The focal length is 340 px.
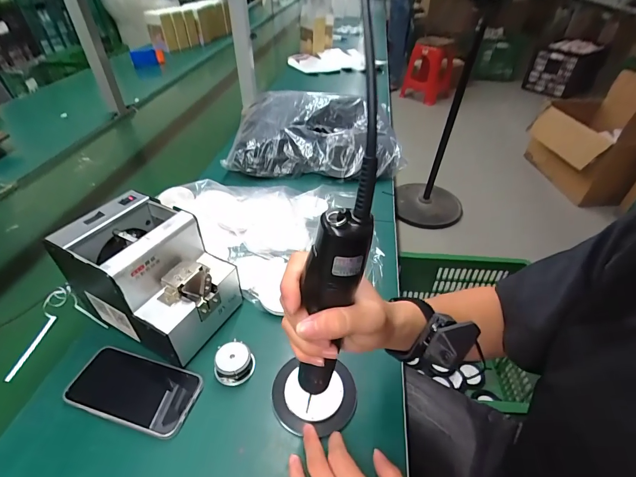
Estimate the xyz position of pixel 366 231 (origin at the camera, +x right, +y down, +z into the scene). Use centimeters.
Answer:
(3.2, -0.5, 22.4)

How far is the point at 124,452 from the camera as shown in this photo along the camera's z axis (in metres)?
0.35

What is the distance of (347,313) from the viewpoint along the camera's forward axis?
0.25m

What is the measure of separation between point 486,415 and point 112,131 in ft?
3.98

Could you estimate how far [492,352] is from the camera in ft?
1.36

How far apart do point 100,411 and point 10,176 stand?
83.3cm

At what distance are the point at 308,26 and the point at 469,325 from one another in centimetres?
180.8

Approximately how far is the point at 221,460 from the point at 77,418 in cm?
17.2

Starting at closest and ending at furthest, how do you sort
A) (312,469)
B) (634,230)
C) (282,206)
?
(634,230)
(312,469)
(282,206)

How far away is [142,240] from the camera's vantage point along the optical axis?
39.7cm

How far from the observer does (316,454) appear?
0.34 metres

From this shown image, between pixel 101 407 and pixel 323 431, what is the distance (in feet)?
0.84

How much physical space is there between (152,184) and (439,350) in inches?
47.03

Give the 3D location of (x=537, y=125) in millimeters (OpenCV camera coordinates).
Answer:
(1509, -777, 2319)

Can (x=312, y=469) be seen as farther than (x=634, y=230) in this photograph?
Yes

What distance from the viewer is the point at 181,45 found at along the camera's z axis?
1684mm

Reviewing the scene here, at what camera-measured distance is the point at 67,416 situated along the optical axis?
38.3cm

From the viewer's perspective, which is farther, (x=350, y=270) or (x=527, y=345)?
(x=527, y=345)

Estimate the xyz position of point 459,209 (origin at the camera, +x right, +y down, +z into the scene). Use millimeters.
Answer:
(791, -165, 1889)

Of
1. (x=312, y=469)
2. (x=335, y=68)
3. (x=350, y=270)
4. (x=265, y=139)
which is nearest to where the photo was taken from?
(x=350, y=270)

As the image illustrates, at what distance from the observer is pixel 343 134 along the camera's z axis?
76.7 cm

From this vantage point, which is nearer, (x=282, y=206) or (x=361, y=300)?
(x=361, y=300)

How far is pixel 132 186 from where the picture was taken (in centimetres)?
118.3
